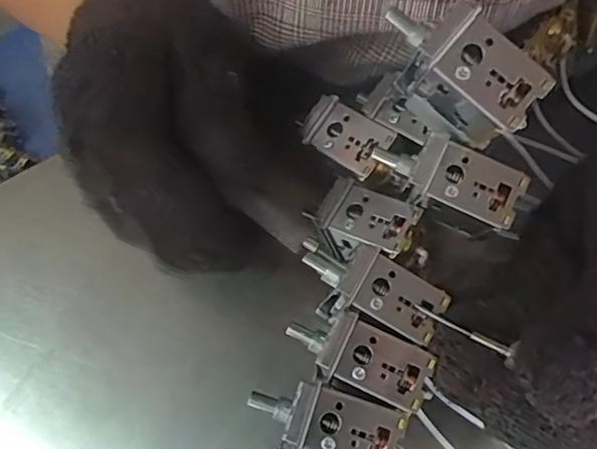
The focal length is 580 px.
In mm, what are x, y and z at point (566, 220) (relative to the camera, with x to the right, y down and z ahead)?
(105, -1, 226)

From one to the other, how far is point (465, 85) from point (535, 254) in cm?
9.0

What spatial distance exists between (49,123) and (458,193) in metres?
1.291

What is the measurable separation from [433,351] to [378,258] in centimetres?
3.8

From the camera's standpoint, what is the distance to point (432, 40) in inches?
6.77

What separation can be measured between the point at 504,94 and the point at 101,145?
0.127 metres

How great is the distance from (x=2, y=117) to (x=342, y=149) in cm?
126.8

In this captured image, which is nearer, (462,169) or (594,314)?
(594,314)

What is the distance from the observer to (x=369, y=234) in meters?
0.217

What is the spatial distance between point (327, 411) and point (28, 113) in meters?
1.306

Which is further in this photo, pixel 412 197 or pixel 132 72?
pixel 412 197

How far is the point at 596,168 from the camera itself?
0.228m

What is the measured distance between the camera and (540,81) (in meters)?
0.173

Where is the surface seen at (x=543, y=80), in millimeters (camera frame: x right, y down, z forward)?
(74, -43, 173)

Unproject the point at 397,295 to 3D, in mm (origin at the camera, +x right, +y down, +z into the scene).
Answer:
(36, 26, 208)

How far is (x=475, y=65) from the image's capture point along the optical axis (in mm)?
173

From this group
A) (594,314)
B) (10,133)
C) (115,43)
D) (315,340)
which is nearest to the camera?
(594,314)

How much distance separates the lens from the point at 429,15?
0.210m

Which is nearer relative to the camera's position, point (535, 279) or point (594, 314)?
point (594, 314)

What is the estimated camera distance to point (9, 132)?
1.254 meters

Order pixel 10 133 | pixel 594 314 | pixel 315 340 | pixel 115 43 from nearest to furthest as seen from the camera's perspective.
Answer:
pixel 594 314
pixel 115 43
pixel 315 340
pixel 10 133

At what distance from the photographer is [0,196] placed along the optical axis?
0.288m

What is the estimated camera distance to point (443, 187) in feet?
0.661
